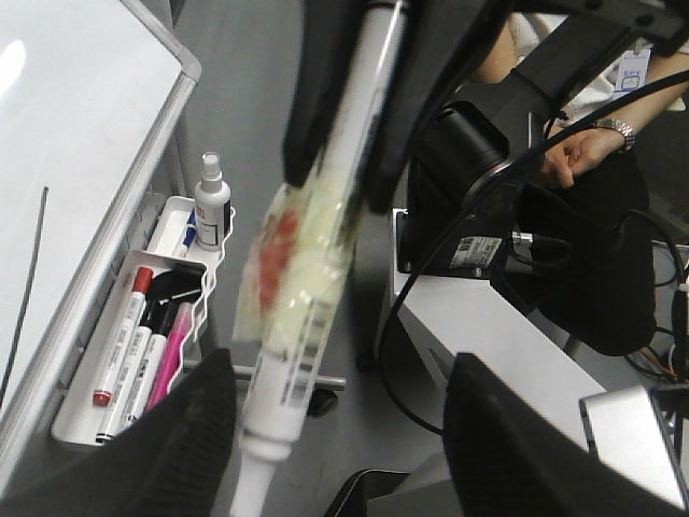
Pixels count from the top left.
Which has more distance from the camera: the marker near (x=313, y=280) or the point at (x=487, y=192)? Probably the point at (x=487, y=192).
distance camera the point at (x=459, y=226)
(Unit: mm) Close to 479 millimetres.
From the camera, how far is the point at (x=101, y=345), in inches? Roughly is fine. 20 inches, roughly.
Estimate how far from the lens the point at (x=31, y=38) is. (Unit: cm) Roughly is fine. Its depth is about 39 centimetres.
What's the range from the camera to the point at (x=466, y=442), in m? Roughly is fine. It's 0.10 metres away.
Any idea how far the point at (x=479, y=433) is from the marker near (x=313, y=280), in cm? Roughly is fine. The distance is about 5 centimetres.
